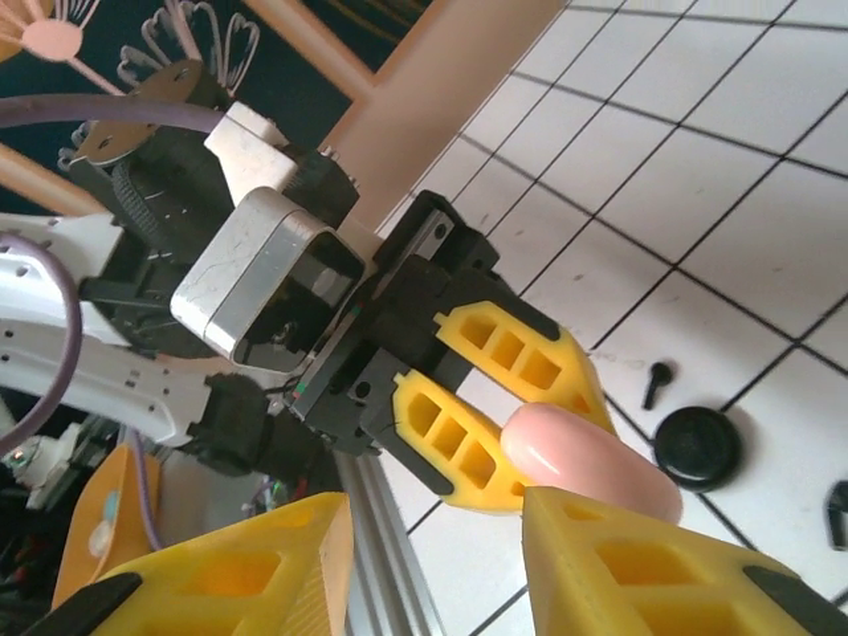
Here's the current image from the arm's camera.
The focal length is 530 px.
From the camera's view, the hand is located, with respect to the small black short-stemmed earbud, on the left.
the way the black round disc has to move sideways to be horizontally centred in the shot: left.
